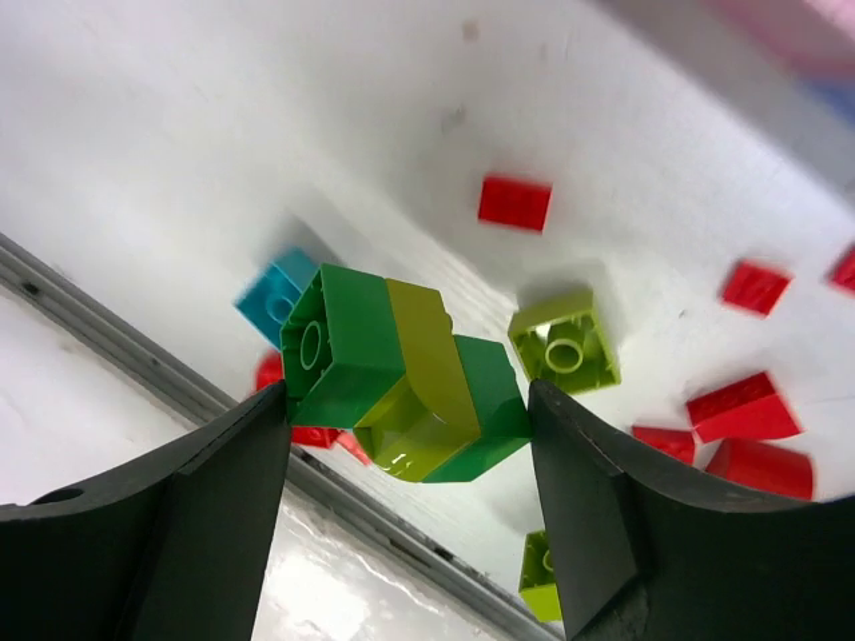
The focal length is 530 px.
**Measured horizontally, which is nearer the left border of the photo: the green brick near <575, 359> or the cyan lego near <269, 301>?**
the cyan lego

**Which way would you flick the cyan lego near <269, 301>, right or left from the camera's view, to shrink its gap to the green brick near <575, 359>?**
right

